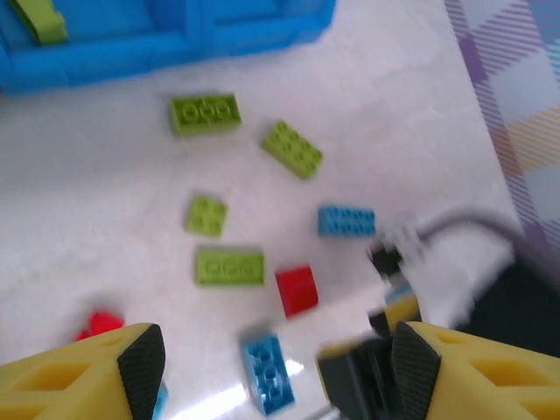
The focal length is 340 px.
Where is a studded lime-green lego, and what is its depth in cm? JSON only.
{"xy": [220, 267], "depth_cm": 31.3}
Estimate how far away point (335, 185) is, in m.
0.397
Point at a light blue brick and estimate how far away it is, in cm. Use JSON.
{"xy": [339, 220], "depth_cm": 36.8}
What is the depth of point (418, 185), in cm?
45.4
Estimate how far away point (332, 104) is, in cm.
41.7
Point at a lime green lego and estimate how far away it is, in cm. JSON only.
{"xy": [284, 143], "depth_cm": 35.4}
